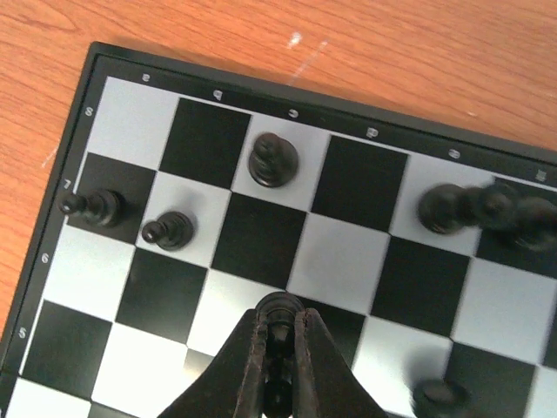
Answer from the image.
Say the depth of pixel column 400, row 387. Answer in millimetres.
It's roughly 125 millimetres from the lens.
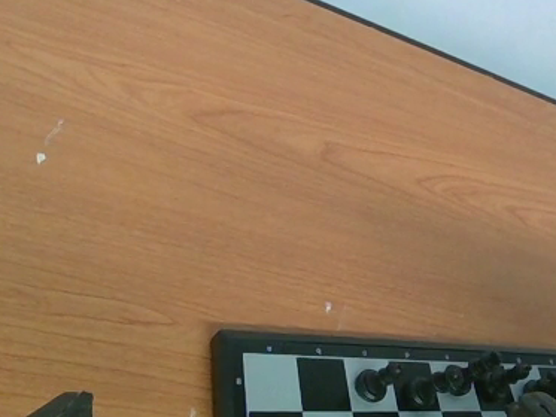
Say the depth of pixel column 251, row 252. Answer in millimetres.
It's roughly 388 millimetres from the lens.
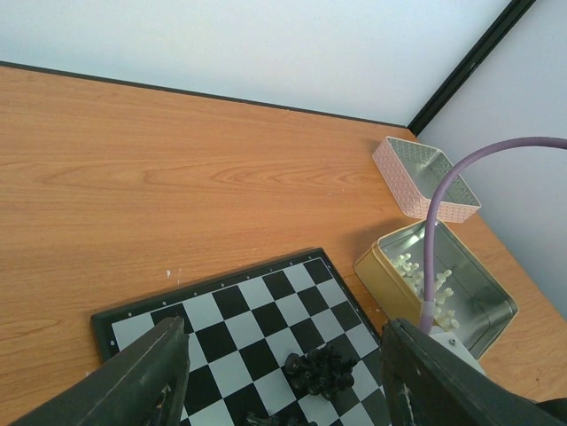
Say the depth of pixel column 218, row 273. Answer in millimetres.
It's roughly 392 millimetres from the lens.
